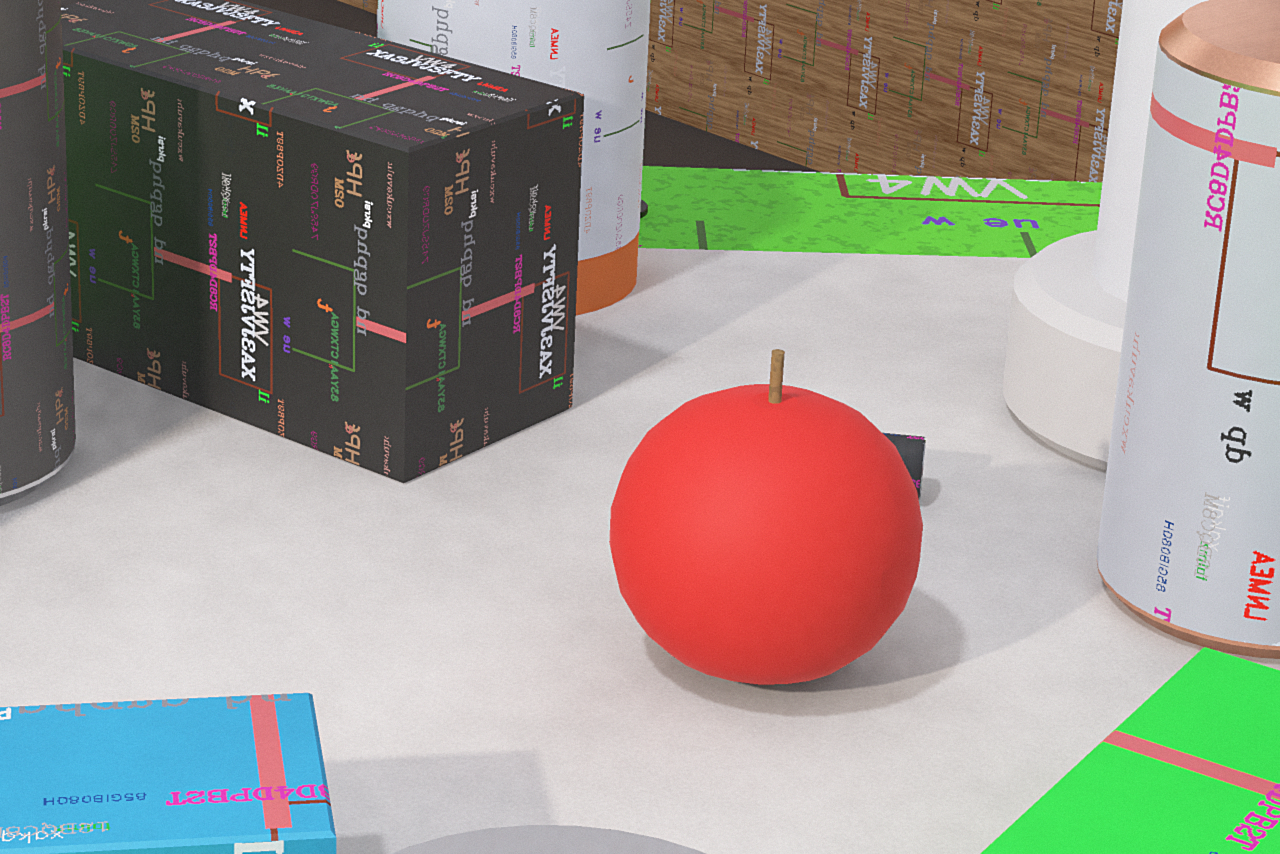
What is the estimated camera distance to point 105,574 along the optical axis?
59.7 centimetres

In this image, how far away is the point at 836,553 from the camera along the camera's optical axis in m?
0.54

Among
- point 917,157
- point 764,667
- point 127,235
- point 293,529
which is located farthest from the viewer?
point 917,157

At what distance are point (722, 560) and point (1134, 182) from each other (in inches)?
7.02

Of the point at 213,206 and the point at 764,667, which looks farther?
the point at 213,206

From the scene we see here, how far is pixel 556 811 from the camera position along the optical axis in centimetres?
51.8

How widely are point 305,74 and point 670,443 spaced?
6.33 inches

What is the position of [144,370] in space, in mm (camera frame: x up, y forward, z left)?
(13, 687, 117)

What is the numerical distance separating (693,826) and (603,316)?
0.25 metres

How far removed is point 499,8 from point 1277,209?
0.755 feet

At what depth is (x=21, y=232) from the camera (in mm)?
602

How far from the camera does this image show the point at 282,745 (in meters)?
0.47

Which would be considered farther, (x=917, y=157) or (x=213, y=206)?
(x=917, y=157)

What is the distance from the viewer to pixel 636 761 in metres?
0.54

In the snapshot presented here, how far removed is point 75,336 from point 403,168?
124 millimetres

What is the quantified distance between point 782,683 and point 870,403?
157mm

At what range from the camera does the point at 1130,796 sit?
47.4 centimetres

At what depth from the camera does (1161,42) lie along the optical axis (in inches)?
22.28

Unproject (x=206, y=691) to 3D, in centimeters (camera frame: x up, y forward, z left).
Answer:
(-5.0, 55.3, 8.2)

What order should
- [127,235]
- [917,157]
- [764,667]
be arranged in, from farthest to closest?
[917,157] > [127,235] > [764,667]

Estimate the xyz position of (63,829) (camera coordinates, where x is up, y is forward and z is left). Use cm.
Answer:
(-6.1, 44.0, 8.7)

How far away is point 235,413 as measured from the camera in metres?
0.67
